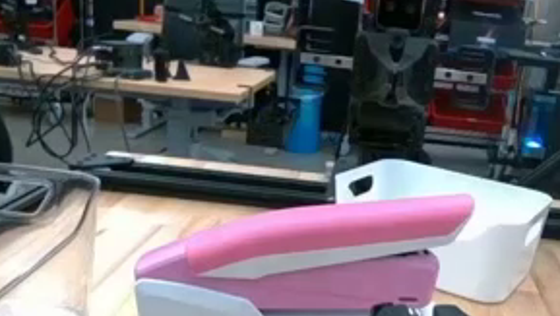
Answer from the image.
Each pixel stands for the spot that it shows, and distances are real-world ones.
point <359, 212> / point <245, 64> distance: 2.8m
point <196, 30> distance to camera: 2.8m
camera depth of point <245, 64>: 3.1m
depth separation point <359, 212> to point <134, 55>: 2.2m
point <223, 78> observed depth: 2.5m
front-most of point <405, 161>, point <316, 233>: Point <316, 233>
